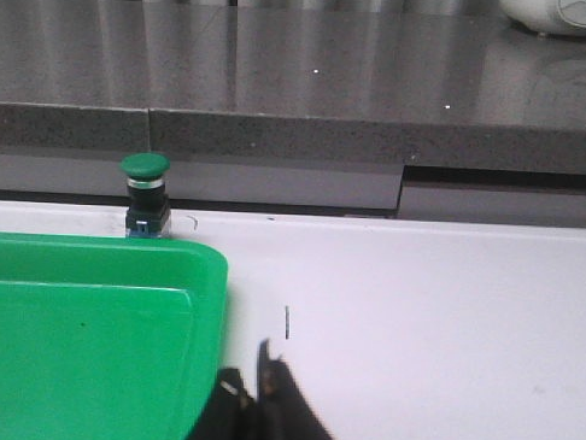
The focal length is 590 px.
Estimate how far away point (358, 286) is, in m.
0.450
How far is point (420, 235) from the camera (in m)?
0.525
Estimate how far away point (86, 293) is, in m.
0.426
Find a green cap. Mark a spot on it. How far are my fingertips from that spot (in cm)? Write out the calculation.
Where the fingertips would meet: at (258, 411), depth ≈ 11.7 cm
Green cap: at (146, 165), depth ≈ 45.0 cm
Forward = object depth − fingertip depth = 45.0 − 11.7 = 33.3 cm
Right of the fingertips ≈ -7.6 cm
Down from the fingertips ≈ -9.5 cm
Total distance = √(forward² + right² + down²) = √(33.3² + (-7.6)² + (-9.5)²) = 35.5 cm
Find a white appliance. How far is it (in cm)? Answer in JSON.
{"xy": [573, 4], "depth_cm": 80.4}
